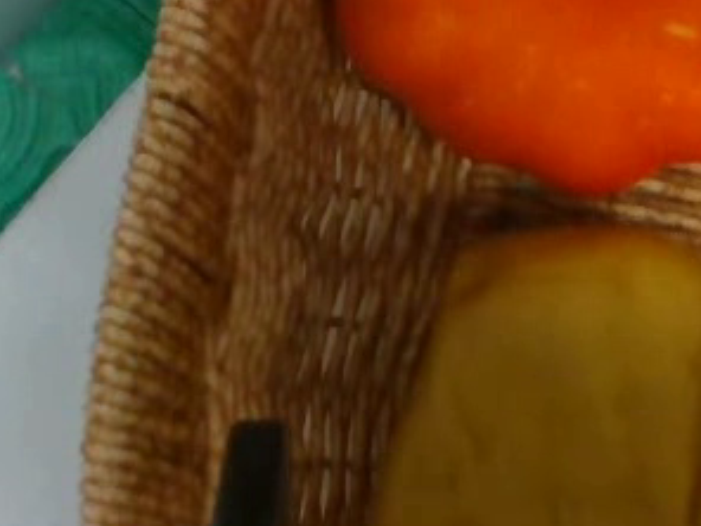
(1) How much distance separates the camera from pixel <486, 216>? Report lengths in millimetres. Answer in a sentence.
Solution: Pixel <486, 216> sits 265 millimetres from the camera.
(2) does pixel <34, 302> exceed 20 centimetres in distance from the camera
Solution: yes
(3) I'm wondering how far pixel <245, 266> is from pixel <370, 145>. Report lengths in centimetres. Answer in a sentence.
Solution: The real-world distance between pixel <370, 145> and pixel <245, 266> is approximately 4.3 centimetres.
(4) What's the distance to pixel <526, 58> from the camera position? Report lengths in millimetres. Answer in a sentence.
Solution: Along the camera's viewing axis, pixel <526, 58> is 222 millimetres out.
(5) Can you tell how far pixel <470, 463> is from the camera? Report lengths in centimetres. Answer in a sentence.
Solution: Pixel <470, 463> has a depth from the camera of 21.5 centimetres.
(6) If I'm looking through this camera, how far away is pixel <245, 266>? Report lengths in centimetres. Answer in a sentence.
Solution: The range from the camera to pixel <245, 266> is 23.3 centimetres.
